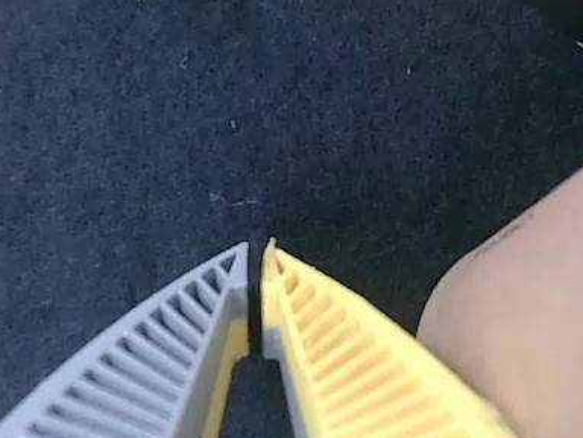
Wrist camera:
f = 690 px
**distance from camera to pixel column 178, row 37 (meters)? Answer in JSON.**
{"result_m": 0.139}

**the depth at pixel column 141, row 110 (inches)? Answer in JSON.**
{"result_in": 5.5}

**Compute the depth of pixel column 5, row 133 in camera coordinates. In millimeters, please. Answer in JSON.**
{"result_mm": 140}

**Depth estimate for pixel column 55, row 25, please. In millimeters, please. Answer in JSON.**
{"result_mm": 140}

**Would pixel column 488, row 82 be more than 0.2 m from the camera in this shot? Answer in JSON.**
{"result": false}

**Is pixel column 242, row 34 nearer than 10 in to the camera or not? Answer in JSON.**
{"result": true}

